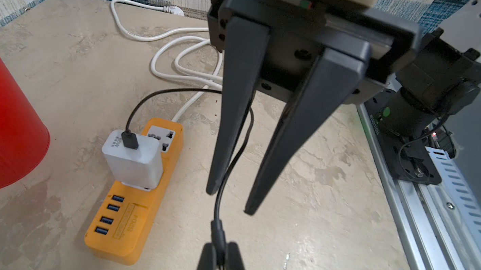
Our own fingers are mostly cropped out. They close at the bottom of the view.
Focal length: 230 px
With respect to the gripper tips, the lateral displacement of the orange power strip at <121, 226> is 99mm to the left.
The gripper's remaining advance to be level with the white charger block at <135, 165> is 117mm.
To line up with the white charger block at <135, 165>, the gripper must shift left.
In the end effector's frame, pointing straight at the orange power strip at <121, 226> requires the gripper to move down.
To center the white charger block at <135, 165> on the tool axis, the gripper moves 84mm to the left and 42mm down.
